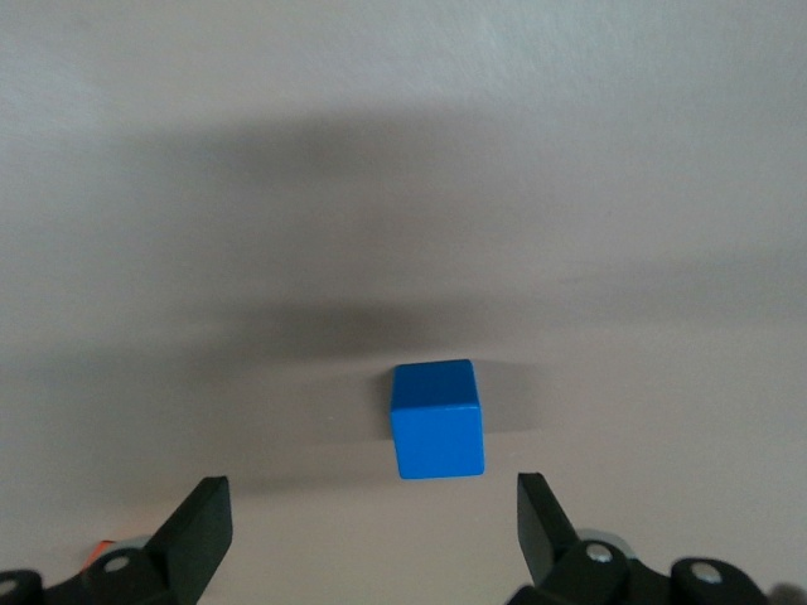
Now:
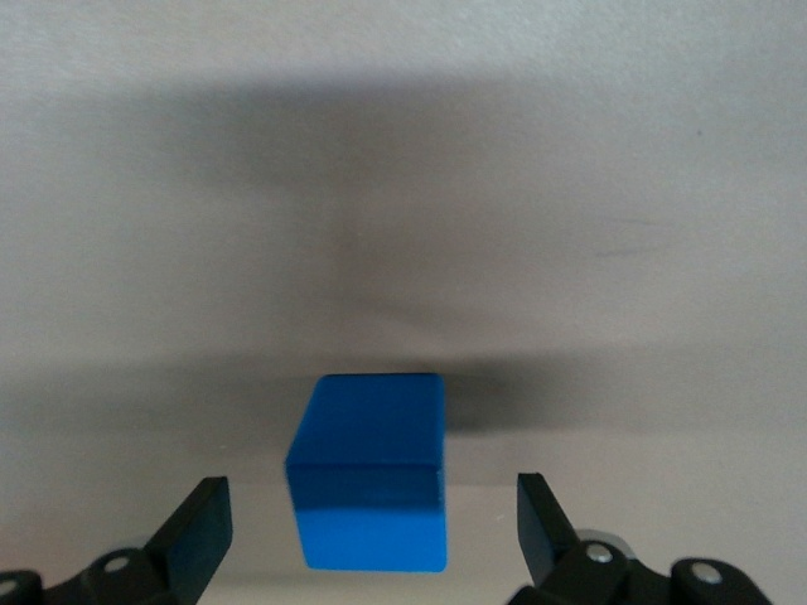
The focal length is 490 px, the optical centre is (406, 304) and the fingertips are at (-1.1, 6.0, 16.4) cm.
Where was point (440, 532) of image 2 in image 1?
[479, 448]
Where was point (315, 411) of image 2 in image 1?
[397, 384]
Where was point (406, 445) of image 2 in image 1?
[456, 396]
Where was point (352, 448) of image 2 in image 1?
[425, 400]
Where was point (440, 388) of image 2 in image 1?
[472, 367]
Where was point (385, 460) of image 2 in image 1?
[445, 405]
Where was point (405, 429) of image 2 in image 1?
[454, 389]
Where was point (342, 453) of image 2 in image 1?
[419, 403]
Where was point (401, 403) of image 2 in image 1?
[450, 376]
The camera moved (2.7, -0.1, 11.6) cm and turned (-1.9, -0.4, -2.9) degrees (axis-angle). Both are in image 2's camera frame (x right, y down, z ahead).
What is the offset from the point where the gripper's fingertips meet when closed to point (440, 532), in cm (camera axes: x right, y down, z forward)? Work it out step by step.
Match in image 1: (479, 448)
Lens distortion: small
Corrected for the turn = (479, 448) rotated by (1.9, 0.4, 2.9) degrees = (475, 434)
Parallax in y = 434 − 532 = -98 px
Pixels from centre = 434 − 304 = 130 px
Depth = (focal length × move down − pixels from centre × move ahead) / parallax = (490 × (-0.1) − 130 × 11.6) / (-98) = (-49 − 1508) / (-98) = -1557 / (-98) = 15.9 cm
Right of the camera = (x − centre x) × depth / focal length = (440 − 406) × 15.9 / 490 = 1.1 cm
Down from the camera = (y − centre y) × depth / focal length = (532 − 304) × 15.9 / 490 = 7.4 cm
From the fingertips = (right, down, depth) − fingertips = (1.1, 7.4, 15.9) − (-1.1, 6.0, 16.4) = (2.2, 1.4, -0.5) cm
If I closed now, would that point be between the fingertips? maybe
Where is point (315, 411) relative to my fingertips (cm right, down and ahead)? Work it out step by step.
Match in image 1: (397, 384)
Lens distortion: small
Corrected for the turn = (397, 384) rotated by (1.9, 0.4, 2.9) degrees = (397, 367)
Parallax in x = 397 − 315 = 82 px
Pixels from centre = 397 − 406 = -9 px
Depth = (focal length × move right − pixels from centre × move ahead) / parallax = (490 × 2.7 − (-9) × 11.6) / 82 = (1323 − (-104.4)) / 82 = 1427.4 / 82 = 17.4 cm
Right of the camera = (x − centre x) × depth / focal length = (315 − 406) × 17.4 / 490 = -3.2 cm
Down from the camera = (y − centre y) × depth / focal length = (411 − 304) × 17.4 / 490 = 3.8 cm
From the fingertips = (right, down, depth) − fingertips = (-3.2, 3.8, 17.4) − (-1.1, 6.0, 16.4) = (-2.1, -2.2, 1.0) cm
If I closed now, would that point be between the fingertips? no
